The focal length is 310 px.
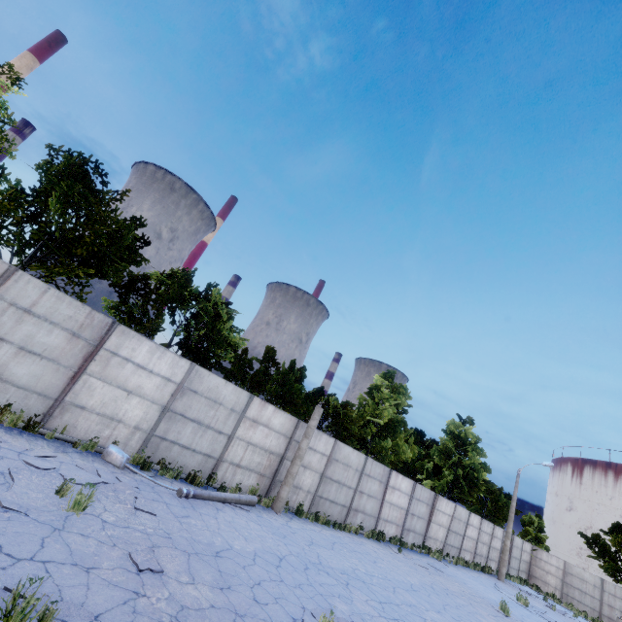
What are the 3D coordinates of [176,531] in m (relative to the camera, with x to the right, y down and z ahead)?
(-3.13, 5.12, 7.23)

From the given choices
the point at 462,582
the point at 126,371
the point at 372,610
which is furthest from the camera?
the point at 462,582

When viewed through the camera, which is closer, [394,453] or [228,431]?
[228,431]

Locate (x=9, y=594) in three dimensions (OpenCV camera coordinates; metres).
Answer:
(-3.60, 3.38, 3.71)

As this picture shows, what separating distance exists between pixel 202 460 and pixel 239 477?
1.96 metres

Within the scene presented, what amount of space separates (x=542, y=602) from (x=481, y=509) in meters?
11.6

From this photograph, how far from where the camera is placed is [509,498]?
36875 millimetres

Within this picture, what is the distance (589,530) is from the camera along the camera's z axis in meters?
76.8

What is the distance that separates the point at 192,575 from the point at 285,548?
4.50 meters

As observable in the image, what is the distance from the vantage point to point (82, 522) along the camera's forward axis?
5.80 metres

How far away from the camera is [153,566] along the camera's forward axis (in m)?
5.47

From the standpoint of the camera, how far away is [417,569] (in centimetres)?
1528

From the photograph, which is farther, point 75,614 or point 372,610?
point 372,610

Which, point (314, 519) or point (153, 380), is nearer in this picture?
point (153, 380)

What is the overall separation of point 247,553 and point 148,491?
3249 mm

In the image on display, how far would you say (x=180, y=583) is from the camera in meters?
5.43

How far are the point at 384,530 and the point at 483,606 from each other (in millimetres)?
5820

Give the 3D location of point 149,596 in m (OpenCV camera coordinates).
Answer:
(-2.49, 4.38, 4.78)

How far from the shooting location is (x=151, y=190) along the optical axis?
73.8m

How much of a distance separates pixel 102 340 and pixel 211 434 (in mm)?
5398

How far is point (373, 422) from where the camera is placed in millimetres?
22641

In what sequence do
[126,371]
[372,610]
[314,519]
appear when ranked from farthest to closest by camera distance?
[314,519]
[126,371]
[372,610]

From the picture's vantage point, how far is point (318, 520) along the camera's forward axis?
14.7 m
